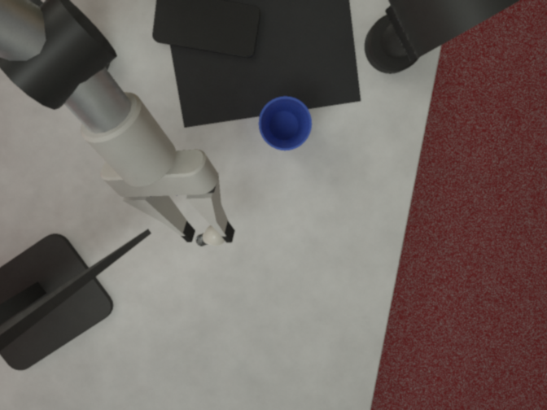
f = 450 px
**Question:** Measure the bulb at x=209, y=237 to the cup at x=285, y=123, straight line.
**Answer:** 244 millimetres.

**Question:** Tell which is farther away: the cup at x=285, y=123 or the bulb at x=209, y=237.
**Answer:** The cup.

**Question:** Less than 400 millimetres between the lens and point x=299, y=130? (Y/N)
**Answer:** N.

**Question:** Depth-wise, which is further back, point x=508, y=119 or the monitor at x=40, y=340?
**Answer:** Point x=508, y=119.

